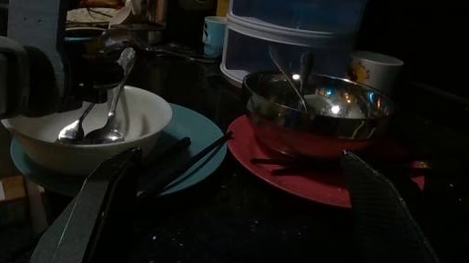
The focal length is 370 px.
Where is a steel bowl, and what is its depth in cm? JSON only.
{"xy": [300, 135], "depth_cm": 35.5}
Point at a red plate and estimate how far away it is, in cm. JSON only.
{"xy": [321, 187], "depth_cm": 36.2}
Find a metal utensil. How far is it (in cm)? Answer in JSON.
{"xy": [107, 135], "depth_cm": 36.2}
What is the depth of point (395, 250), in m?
0.077
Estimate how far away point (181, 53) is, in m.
0.765
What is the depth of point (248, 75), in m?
0.437
